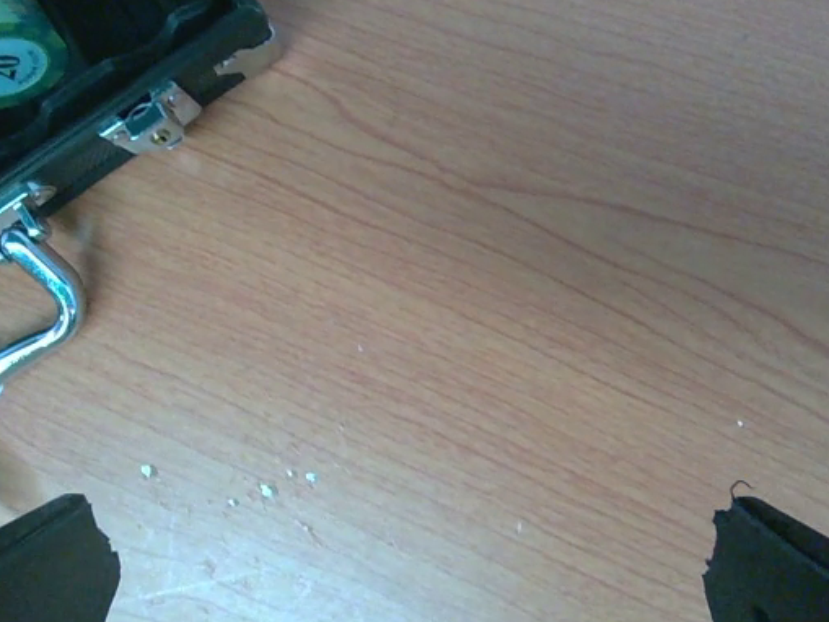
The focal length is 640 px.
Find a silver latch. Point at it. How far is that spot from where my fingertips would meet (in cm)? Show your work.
Where the fingertips would meet: at (406, 529), depth ≈ 9.5 cm
Silver latch: at (155, 126), depth ≈ 18.6 cm
Ahead = object depth - fingertip depth = 18.6 - 9.5 = 9.1 cm
Right of the fingertips ≈ -7.3 cm
Down from the fingertips ≈ -8.6 cm
Straight-line distance = sqrt(ahead^2 + right^2 + down^2) = sqrt(9.1^2 + (-7.3)^2 + (-8.6)^2) = 14.5 cm
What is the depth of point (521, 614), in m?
0.200
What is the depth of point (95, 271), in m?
0.216
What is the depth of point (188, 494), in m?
0.211
